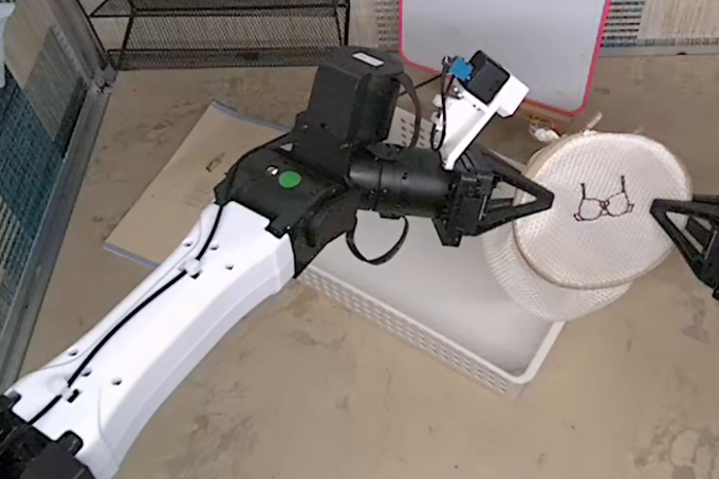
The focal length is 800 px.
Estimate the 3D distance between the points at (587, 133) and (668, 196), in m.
0.097
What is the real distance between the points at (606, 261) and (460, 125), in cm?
19.6
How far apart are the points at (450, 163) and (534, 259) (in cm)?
13.3
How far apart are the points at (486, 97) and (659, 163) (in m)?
0.172
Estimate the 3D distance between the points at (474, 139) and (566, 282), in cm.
18.4
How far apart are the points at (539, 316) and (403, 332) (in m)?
0.211
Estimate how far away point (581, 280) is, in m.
0.735
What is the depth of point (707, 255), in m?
0.666
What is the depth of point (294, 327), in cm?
96.0
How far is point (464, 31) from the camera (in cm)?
113.8
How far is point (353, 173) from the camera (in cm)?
59.7
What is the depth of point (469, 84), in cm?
63.0
